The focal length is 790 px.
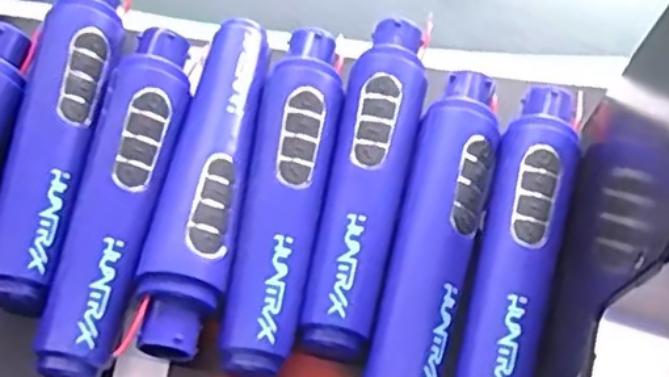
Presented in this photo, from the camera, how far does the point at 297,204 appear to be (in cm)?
36.1

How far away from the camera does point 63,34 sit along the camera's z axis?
38.8 cm

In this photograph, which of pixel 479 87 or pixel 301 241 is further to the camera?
pixel 479 87

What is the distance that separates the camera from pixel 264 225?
1.162 feet

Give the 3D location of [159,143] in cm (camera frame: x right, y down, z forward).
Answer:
(-8.2, -2.1, 37.2)

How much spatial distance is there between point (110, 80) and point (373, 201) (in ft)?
0.457

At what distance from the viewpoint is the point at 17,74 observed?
391mm

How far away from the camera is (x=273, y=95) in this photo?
386 millimetres

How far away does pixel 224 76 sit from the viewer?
1.279 ft

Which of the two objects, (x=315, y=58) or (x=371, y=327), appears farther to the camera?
(x=315, y=58)

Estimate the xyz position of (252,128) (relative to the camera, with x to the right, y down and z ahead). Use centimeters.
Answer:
(-4.0, -2.9, 38.8)

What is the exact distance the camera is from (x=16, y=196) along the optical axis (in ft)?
1.173

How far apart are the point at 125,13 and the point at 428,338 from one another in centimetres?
23.1

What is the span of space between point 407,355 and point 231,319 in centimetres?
7.7

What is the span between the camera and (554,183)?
0.369 meters

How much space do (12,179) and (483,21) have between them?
29.3 centimetres

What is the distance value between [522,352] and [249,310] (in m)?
0.118

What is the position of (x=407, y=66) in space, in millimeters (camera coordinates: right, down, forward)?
(37, -62, 401)

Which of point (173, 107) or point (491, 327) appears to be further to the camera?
point (173, 107)

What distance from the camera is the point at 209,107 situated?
1.262ft

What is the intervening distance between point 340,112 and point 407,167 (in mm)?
43
